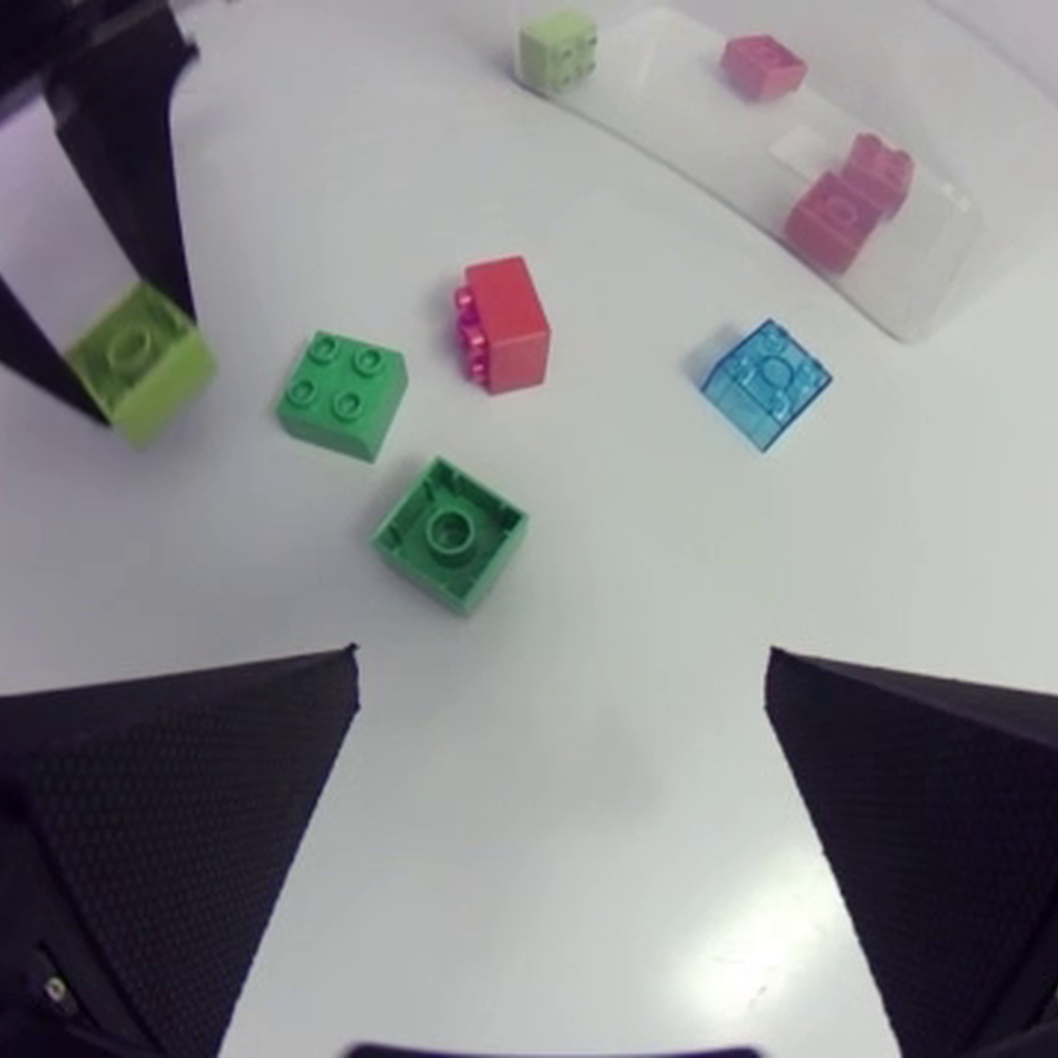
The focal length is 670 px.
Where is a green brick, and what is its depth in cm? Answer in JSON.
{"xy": [451, 533], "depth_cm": 18.9}
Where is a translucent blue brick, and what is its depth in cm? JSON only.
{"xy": [768, 380], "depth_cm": 21.3}
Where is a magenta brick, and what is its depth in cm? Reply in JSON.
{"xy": [762, 69], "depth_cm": 19.0}
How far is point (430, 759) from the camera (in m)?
0.180
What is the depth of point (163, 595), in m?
0.186
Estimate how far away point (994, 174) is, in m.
0.159
